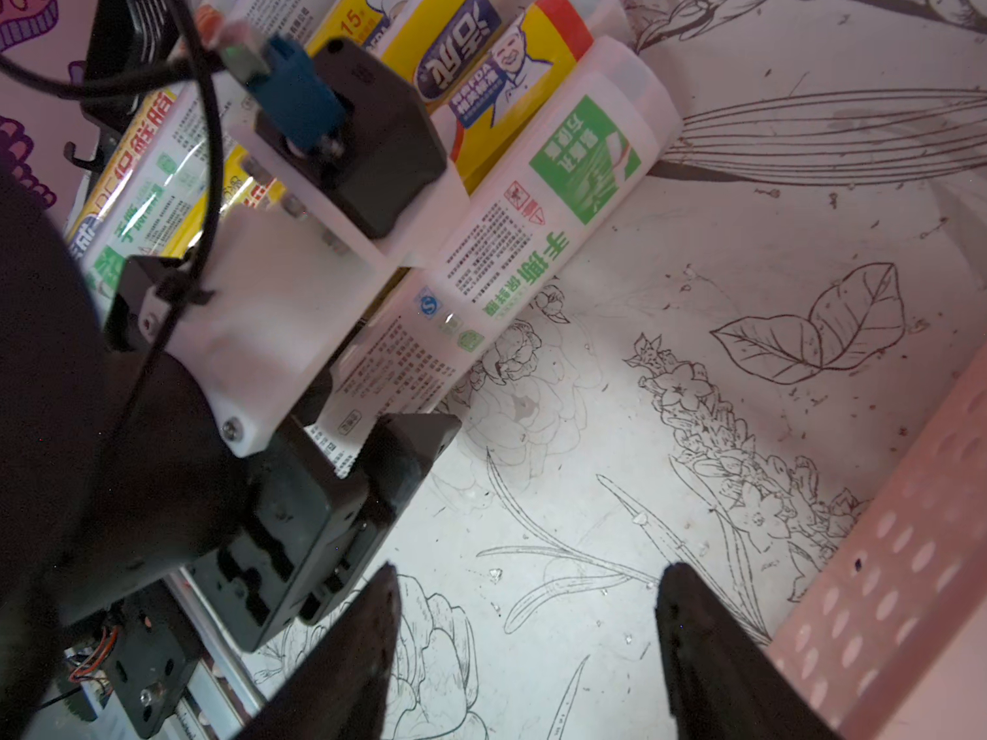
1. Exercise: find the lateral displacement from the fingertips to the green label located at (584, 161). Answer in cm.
Probably 1.8 cm right.
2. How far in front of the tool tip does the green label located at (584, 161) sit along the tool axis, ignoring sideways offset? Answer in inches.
Around 4.5 in to go.
